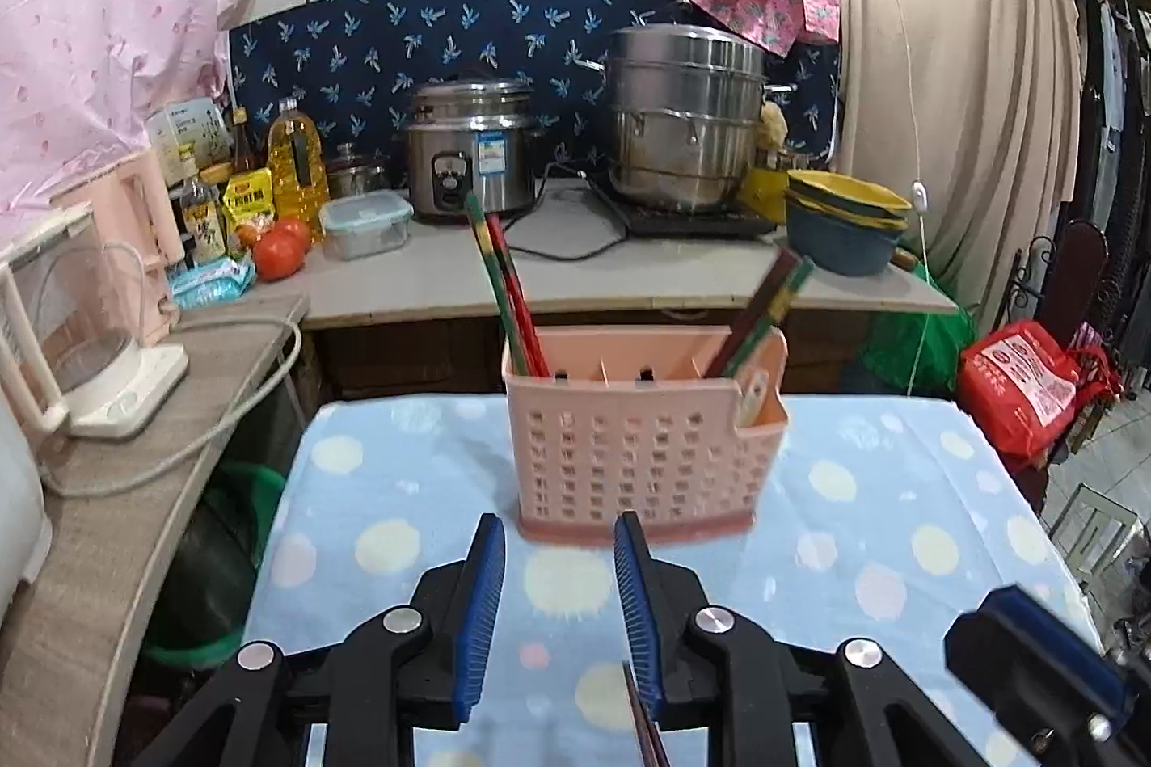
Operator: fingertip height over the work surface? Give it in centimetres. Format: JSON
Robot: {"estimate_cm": 20.1}
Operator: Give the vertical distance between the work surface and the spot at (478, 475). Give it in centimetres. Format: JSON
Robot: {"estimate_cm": 0.0}
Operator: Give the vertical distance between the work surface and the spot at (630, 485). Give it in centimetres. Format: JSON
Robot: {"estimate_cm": 6.0}
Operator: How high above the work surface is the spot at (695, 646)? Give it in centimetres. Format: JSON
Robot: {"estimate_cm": 23.0}
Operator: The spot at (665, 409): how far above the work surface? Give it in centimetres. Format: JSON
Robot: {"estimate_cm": 12.8}
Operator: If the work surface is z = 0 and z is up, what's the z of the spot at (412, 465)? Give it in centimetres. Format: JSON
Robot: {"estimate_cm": 0.0}
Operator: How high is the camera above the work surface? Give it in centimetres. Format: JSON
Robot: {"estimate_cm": 30.7}
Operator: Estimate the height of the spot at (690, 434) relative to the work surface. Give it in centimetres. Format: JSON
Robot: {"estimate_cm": 10.7}
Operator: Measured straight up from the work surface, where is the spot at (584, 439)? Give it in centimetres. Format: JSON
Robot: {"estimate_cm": 10.4}
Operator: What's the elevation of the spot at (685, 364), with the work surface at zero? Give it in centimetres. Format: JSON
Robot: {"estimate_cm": 11.8}
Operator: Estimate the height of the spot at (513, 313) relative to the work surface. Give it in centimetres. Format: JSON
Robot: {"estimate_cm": 16.1}
